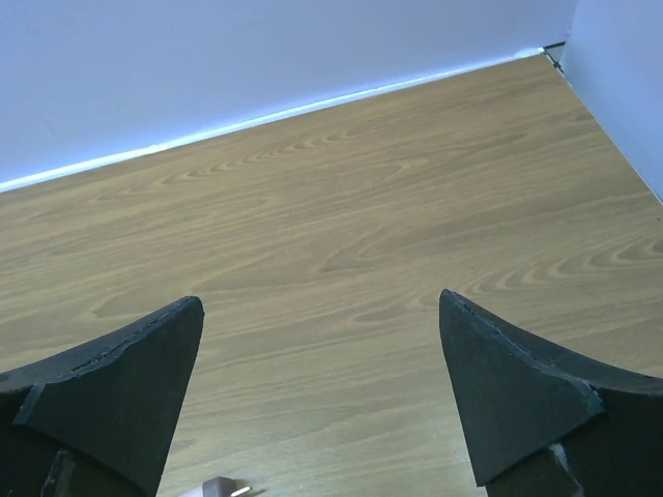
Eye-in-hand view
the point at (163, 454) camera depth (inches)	5
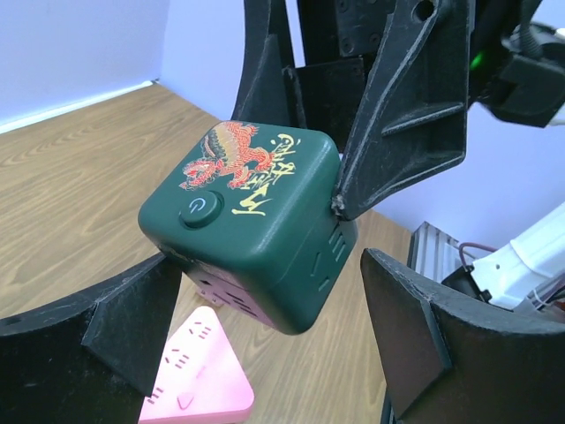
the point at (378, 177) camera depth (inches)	5
